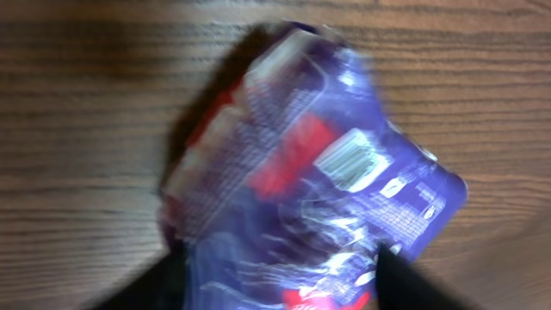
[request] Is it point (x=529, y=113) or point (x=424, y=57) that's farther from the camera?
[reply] point (x=529, y=113)
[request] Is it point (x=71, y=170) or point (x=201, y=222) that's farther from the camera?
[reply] point (x=71, y=170)
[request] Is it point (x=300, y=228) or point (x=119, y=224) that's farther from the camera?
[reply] point (x=119, y=224)
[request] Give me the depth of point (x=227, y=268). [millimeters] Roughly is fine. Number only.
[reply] 103
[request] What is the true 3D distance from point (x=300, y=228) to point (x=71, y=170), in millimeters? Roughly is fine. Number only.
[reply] 108
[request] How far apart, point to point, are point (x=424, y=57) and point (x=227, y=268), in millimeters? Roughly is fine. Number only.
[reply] 160
